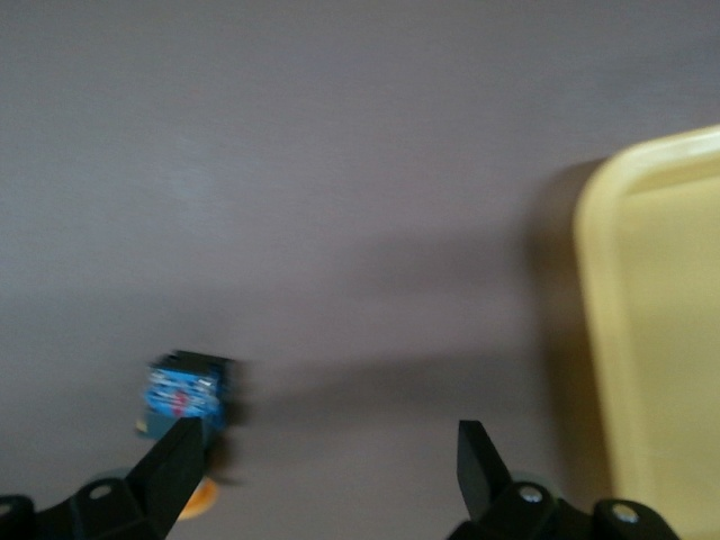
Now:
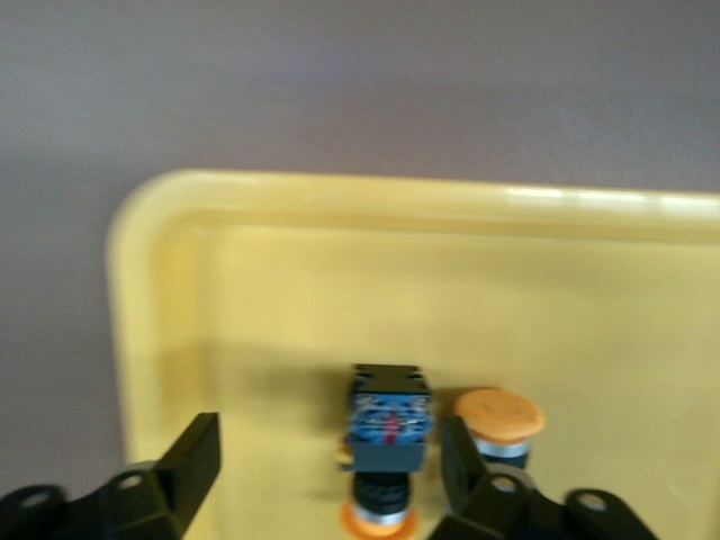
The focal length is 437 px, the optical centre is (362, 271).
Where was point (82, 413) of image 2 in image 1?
[505, 398]
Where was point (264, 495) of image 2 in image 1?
[679, 446]
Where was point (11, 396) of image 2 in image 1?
[445, 395]
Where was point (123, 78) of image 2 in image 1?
[513, 98]
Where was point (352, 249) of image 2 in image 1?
out of view
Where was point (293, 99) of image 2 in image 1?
[655, 75]
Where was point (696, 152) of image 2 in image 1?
out of view
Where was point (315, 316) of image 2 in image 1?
[702, 259]
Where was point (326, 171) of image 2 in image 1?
[694, 127]
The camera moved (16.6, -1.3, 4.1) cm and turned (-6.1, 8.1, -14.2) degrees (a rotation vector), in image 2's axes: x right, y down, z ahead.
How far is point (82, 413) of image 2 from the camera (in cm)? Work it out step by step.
In image 1: (505, 398)
Lens distortion: small
Corrected for the turn = (505, 398) rotated by (6.1, -8.1, 14.2) degrees = (409, 368)
Parallax in x = 409 - 82 = 327 px
Pixels from centre = 409 - 362 = 47 px
Depth = (focal length × move right - pixels from centre × move ahead) / parallax = (437 × 16.6 - 47 × 4.1) / 327 = (7254.2 - 192.7) / 327 = 7061.5 / 327 = 21.6 cm
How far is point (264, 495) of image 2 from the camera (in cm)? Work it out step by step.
In image 1: (679, 446)
Lens distortion: small
Corrected for the turn = (679, 446) rotated by (6.1, -8.1, 14.2) degrees = (543, 439)
Parallax in x = 543 - 264 = 279 px
Pixels from centre = 543 - 362 = 181 px
Depth = (focal length × move right - pixels from centre × move ahead) / parallax = (437 × 16.6 - 181 × 4.1) / 279 = (7254.2 - 742.1) / 279 = 6512.1 / 279 = 23.3 cm
